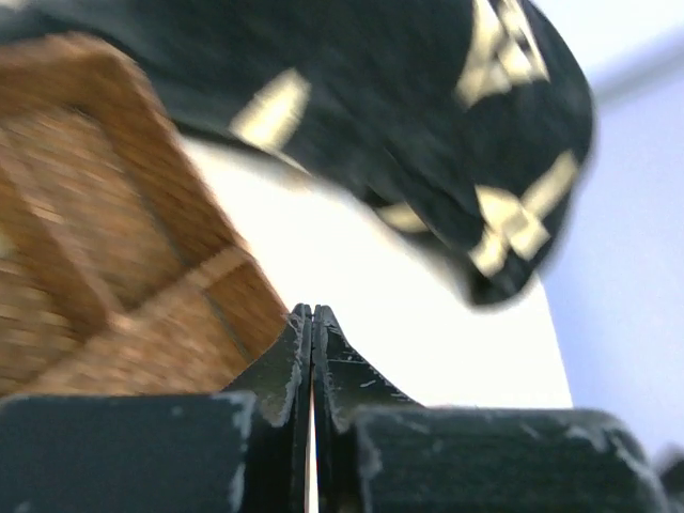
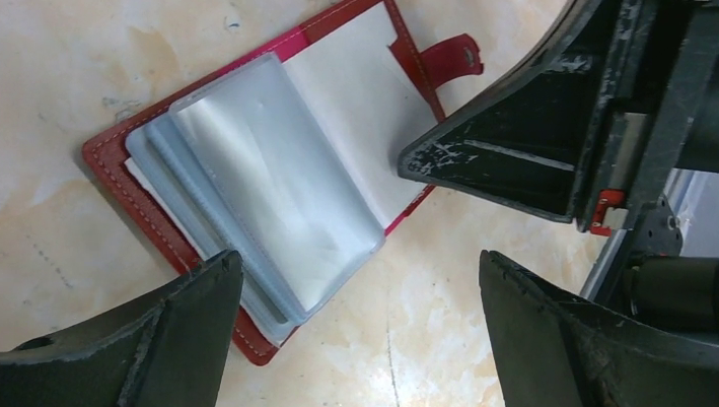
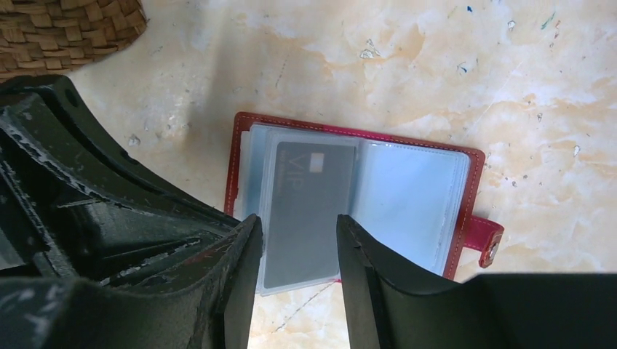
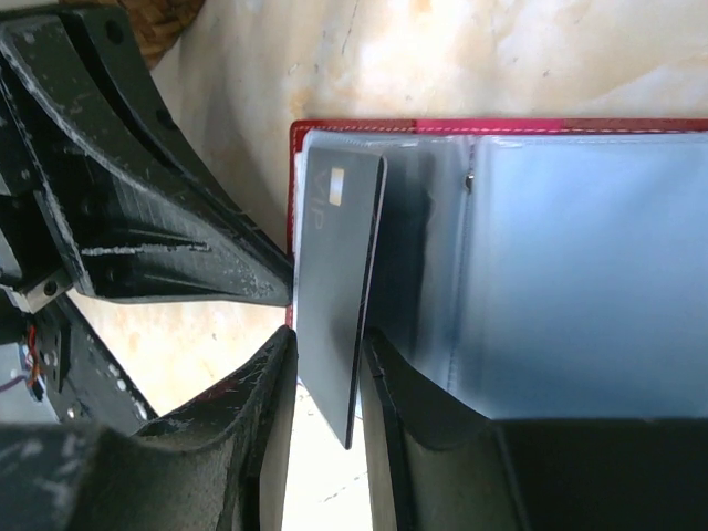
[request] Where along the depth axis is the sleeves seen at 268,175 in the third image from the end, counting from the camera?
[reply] 16.6 centimeters or so.
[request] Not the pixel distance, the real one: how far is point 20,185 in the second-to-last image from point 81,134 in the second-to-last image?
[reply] The distance is about 3.0 centimeters.
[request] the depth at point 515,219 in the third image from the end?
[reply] Roughly 28.1 centimeters.
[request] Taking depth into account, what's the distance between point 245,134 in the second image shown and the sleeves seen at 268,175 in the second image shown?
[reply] Looks like 1.7 centimeters.
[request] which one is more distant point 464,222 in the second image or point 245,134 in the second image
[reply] Looks like point 464,222 in the second image.
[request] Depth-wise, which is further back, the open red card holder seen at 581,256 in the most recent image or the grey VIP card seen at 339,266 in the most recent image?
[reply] That's the grey VIP card.
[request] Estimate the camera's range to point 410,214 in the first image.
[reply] The depth is 50.3 centimeters.
